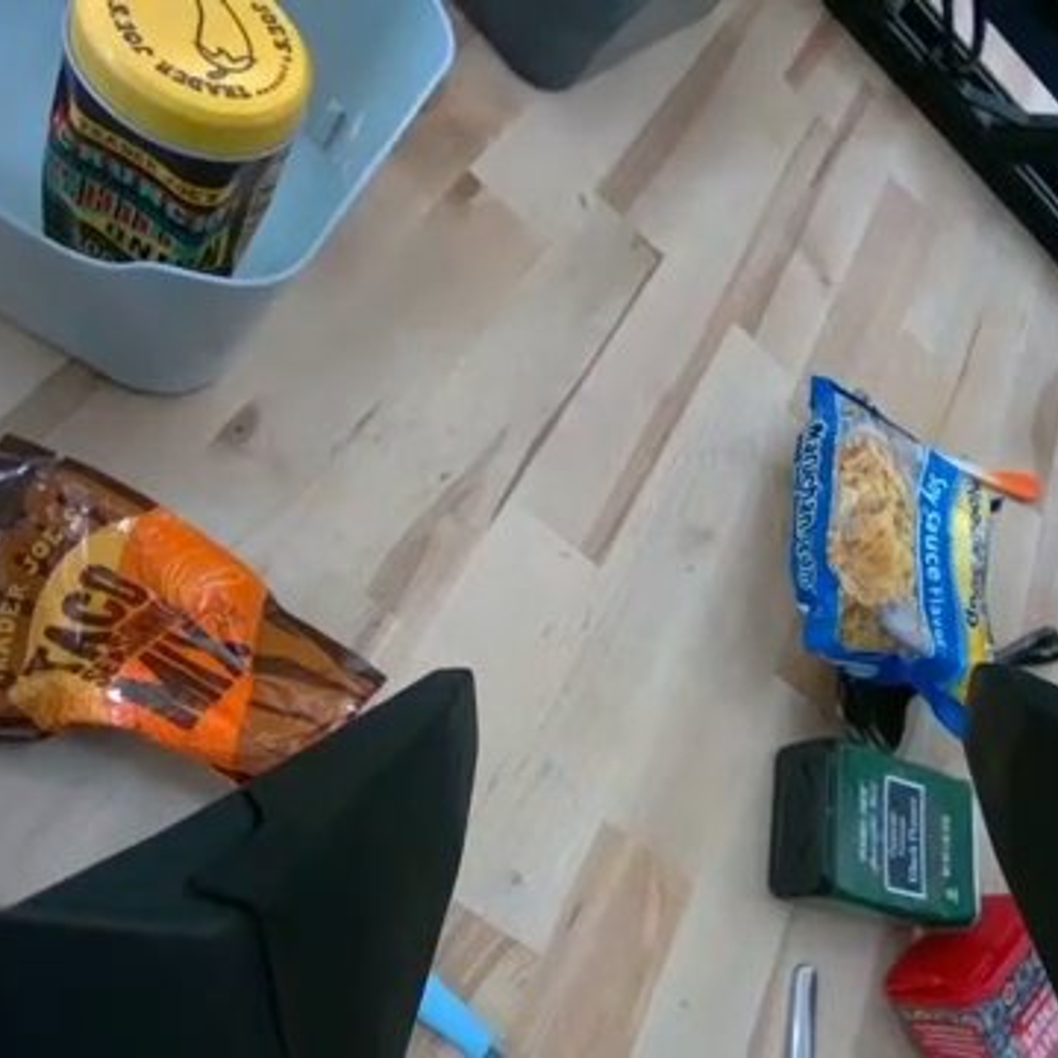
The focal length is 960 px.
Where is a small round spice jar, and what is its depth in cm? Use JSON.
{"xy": [189, 72], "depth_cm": 20.2}
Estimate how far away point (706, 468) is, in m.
0.409
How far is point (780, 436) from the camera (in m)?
0.441
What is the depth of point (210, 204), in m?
0.225
